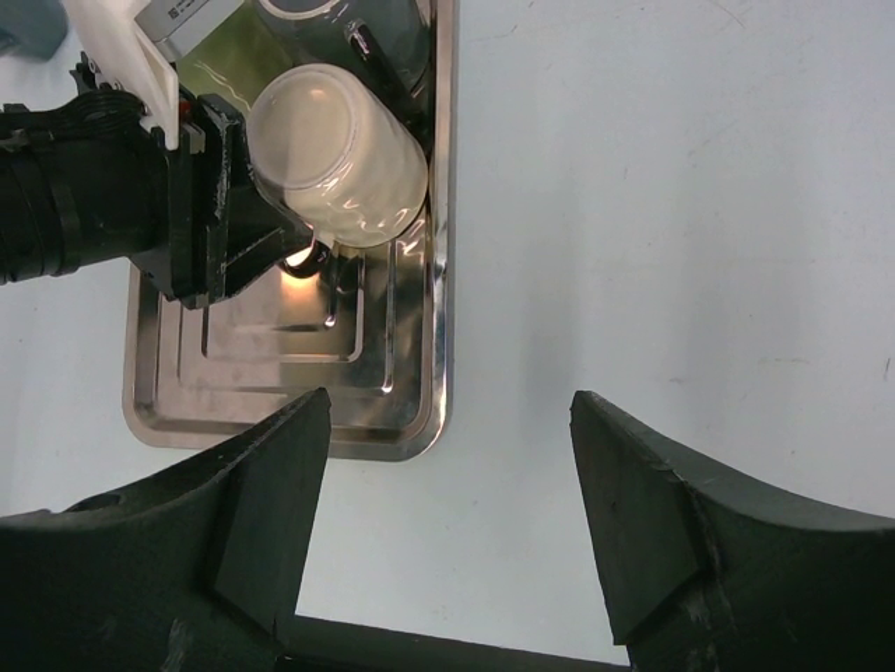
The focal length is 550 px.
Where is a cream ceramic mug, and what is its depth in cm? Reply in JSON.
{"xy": [330, 153], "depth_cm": 28.5}
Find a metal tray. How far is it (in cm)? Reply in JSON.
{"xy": [361, 329], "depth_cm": 36.9}
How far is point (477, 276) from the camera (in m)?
0.349
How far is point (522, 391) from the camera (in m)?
0.335
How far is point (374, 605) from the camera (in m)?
0.354
